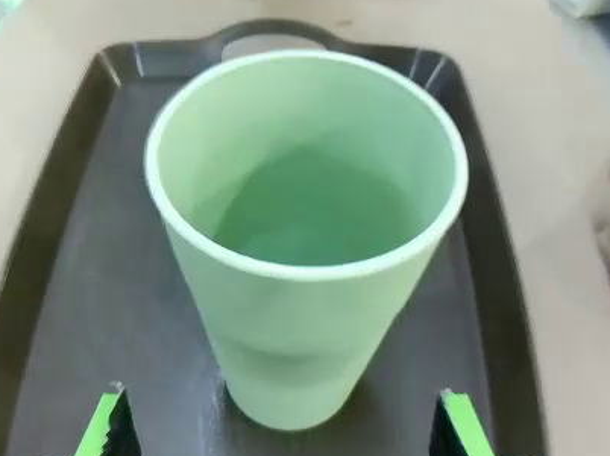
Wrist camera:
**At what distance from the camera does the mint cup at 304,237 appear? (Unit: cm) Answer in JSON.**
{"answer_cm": 23.5}

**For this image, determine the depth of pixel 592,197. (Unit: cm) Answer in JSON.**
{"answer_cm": 36.4}

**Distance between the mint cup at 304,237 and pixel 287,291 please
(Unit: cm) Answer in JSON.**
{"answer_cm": 10.9}

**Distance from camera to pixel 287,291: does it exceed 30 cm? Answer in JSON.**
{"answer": false}

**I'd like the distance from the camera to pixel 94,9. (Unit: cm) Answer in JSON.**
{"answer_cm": 49.7}

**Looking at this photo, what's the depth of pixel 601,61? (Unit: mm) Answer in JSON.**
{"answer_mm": 2020}

